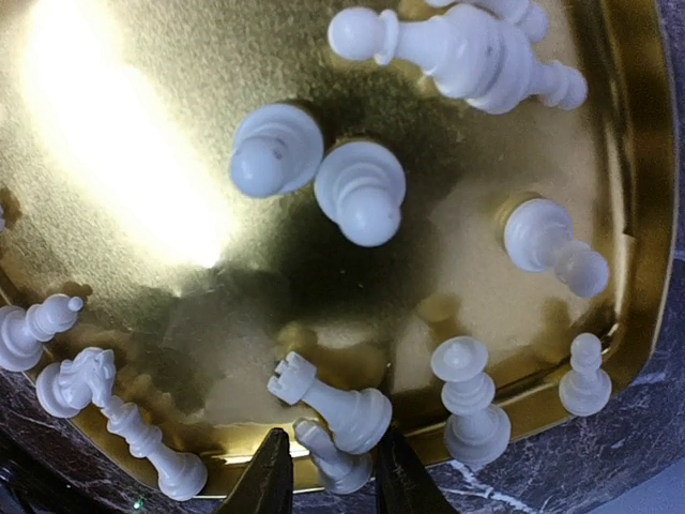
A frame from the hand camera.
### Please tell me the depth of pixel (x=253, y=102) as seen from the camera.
60 millimetres

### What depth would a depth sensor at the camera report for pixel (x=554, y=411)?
84 millimetres

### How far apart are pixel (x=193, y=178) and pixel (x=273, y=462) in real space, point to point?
64 millimetres

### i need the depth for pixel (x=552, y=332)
84 millimetres

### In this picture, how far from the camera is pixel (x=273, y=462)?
75 millimetres

